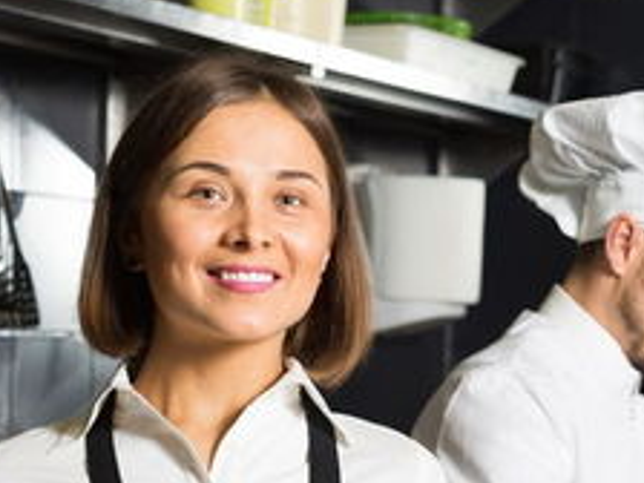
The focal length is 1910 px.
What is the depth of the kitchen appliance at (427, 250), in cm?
296.9
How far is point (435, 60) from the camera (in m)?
2.76
